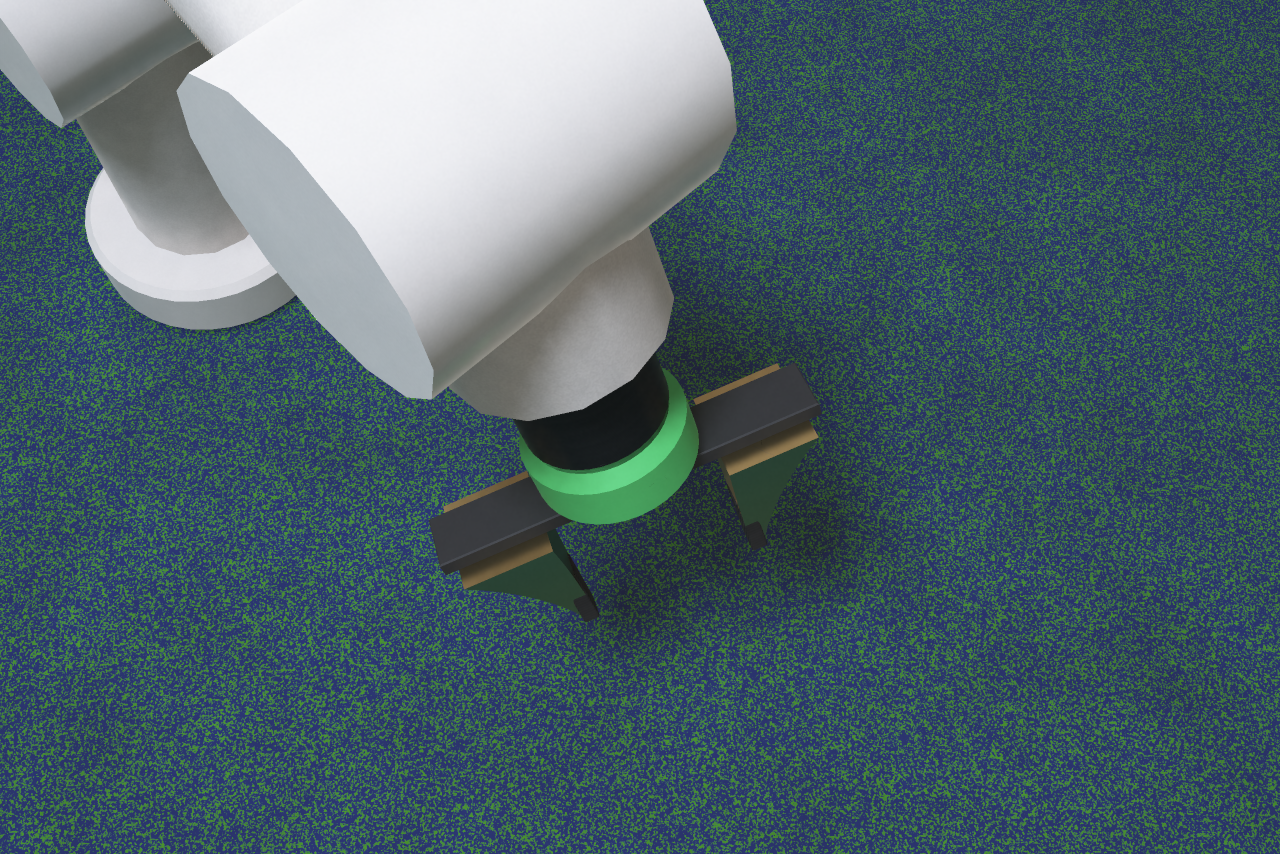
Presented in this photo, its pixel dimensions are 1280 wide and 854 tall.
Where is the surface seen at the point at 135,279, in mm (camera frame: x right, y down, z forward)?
(-251, -73, 630)

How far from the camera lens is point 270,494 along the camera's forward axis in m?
0.618

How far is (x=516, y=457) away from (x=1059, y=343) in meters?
0.292

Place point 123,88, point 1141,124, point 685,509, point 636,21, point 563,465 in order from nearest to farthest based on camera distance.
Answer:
point 636,21, point 563,465, point 123,88, point 685,509, point 1141,124

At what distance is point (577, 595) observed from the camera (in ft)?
1.465

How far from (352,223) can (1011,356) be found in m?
0.480

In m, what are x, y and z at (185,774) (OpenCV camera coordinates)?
(-0.200, 0.153, 0.557)

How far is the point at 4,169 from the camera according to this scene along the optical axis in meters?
0.700

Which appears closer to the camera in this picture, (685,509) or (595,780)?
(595,780)

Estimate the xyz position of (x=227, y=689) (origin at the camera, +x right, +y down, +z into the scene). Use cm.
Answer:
(-18.7, 11.9, 57.5)

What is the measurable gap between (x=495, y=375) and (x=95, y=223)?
403 millimetres

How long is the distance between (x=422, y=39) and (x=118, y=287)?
0.437 metres

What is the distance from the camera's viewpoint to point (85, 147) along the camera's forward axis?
70.8cm

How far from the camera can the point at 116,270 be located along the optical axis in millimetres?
633

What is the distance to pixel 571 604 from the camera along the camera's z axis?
1.477ft

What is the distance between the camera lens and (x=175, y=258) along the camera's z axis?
0.636 m

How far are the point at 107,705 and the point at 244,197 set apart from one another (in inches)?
13.67

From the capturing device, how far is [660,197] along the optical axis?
31.2 centimetres

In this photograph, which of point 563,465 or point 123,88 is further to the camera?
point 123,88

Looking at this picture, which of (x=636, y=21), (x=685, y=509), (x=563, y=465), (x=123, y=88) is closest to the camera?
(x=636, y=21)

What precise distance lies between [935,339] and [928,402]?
0.038 metres

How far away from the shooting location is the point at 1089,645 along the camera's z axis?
0.595 m
